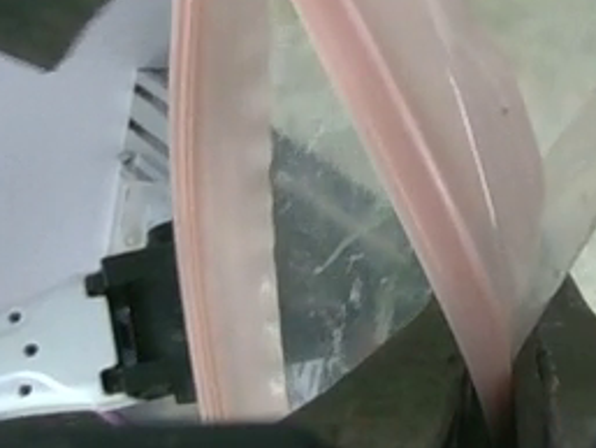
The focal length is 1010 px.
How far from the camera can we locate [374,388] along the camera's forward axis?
3.48 inches

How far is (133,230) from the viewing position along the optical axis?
0.843m

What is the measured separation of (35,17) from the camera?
152 mm

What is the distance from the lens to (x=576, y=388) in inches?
3.32

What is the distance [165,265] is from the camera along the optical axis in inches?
19.98

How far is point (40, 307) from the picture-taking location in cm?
51.8

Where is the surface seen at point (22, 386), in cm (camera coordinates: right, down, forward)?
(-12.2, 7.3, 50.6)

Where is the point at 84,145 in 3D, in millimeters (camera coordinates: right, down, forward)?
(-162, -64, 836)

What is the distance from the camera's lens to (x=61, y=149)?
0.826 meters

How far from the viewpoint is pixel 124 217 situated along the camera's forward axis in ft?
2.813

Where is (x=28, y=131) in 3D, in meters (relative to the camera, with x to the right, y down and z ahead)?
(-0.196, -0.072, 0.806)

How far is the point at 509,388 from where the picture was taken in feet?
0.292
